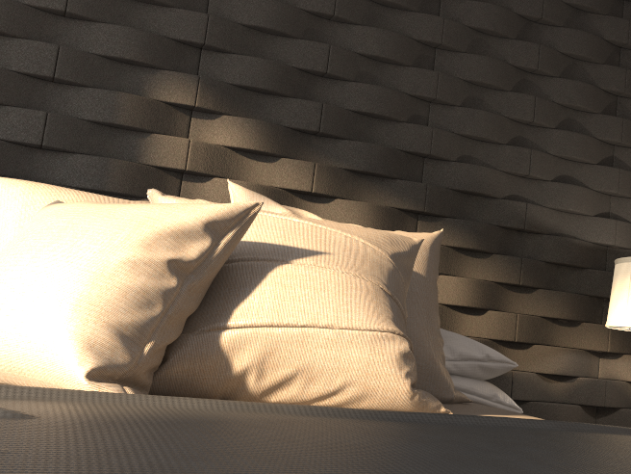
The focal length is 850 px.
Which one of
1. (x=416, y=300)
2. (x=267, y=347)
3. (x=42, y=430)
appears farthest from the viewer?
(x=416, y=300)

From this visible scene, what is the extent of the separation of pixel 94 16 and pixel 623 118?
1955mm

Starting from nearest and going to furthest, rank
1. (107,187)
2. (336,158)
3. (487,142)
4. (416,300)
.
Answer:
(416,300), (107,187), (336,158), (487,142)

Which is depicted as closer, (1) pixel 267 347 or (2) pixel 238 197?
(1) pixel 267 347

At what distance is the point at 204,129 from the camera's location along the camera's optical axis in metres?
2.67

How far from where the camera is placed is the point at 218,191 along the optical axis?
2652 mm

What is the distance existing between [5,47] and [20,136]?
26cm

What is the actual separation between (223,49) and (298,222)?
1.06 metres

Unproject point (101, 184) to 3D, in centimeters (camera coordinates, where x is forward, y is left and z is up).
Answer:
(253, 61, 15)

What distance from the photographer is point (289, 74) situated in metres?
2.74

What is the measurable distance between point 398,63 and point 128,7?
0.89 meters

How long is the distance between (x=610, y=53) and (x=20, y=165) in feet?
7.04

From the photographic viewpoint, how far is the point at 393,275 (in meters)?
1.82

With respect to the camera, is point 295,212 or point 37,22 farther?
point 37,22

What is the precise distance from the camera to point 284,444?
981mm

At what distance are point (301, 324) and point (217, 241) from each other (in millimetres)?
217

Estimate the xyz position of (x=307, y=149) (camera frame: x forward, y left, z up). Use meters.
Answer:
(2.78, 0.02, 0.28)

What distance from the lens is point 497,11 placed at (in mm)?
2987

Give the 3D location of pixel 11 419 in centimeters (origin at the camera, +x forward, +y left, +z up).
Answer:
(99, 33, -20)

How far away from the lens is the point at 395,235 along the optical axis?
1965 millimetres

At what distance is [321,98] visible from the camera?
2.80 metres

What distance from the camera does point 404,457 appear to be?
0.97 meters

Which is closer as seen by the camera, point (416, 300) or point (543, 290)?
point (416, 300)
